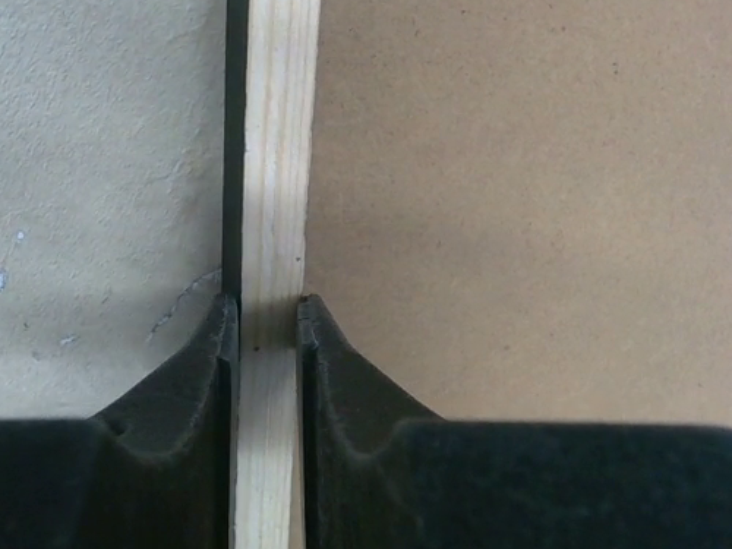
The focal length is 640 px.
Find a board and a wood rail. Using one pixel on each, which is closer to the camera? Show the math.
Board: pixel (595, 174), depth ~ 17.7 cm
Wood rail: pixel (280, 100), depth ~ 13.7 cm
Comparison: 13.7 < 17.7
Closer to the camera: wood rail
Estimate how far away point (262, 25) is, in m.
0.13
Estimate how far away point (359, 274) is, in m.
0.17
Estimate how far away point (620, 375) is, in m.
0.20
